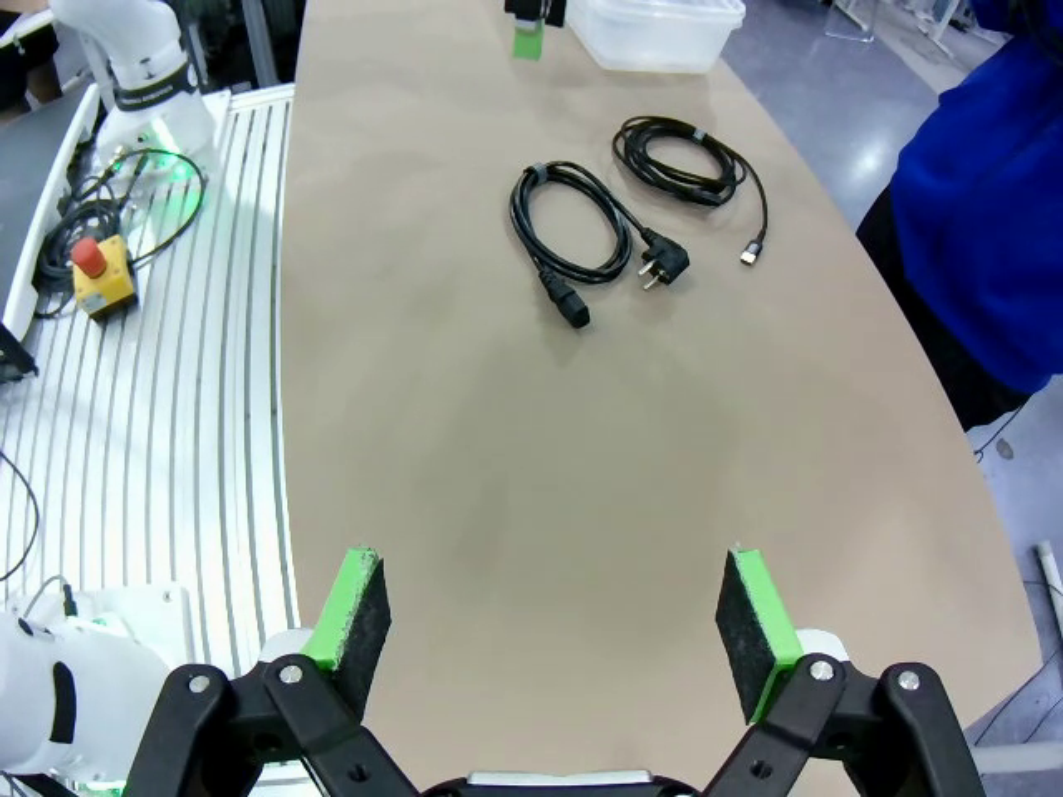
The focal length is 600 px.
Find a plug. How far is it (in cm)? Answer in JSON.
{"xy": [666, 258], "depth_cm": 49.4}
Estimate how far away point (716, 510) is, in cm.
42.4
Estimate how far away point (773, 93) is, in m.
2.354
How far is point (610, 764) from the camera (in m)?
0.336
